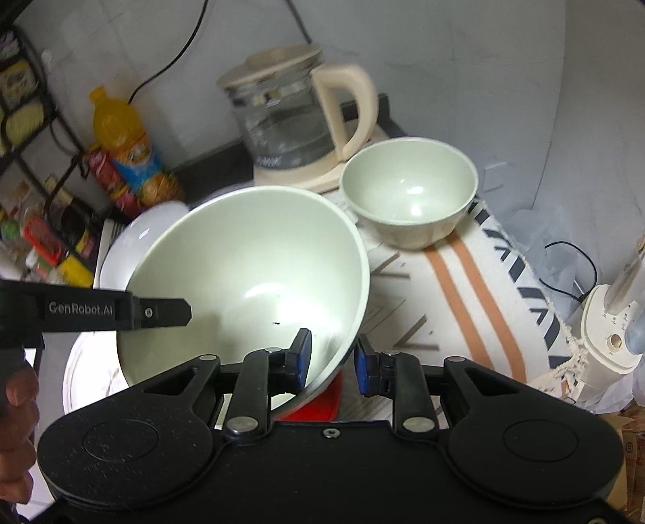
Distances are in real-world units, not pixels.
### Q: distance between the point at [272, 147] and the point at [341, 275]? Reply in plain English.
Just about 26.6 cm.

### Where in the image can you see a bowl?
[250, 278]

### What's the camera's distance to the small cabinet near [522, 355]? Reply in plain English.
This photo doesn't show any small cabinet.

